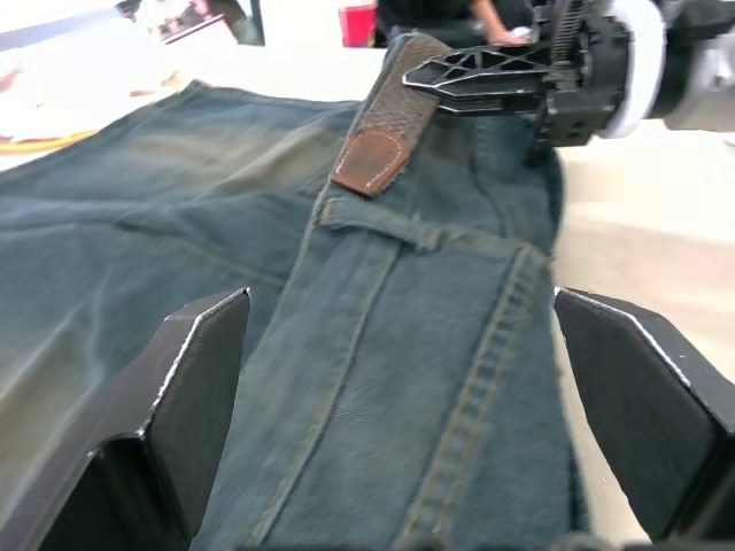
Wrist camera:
In camera coordinates, the spot at pixel (252, 224) has a depth of 24.3 cm.
Between the spot at pixel (216, 426) and the spot at pixel (690, 87), the more distant from the lens is the spot at pixel (690, 87).
The camera sees the spot at pixel (148, 210) at a depth of 24.2 cm.
Of the two, the spot at pixel (85, 271) and the spot at pixel (631, 425), the one nearest the camera is the spot at pixel (631, 425).
